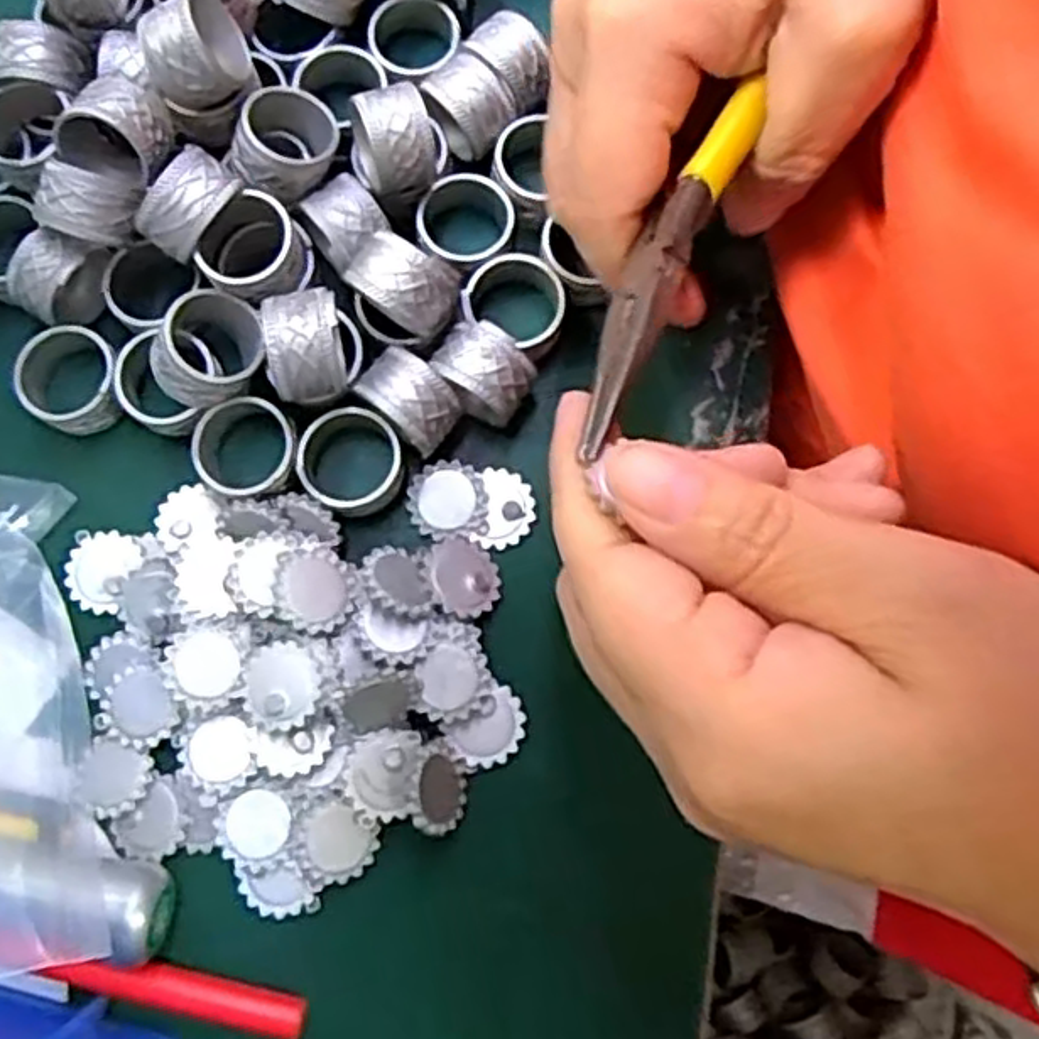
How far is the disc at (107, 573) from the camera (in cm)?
26.9
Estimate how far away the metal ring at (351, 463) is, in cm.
27.0
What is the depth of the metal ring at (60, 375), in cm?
28.0
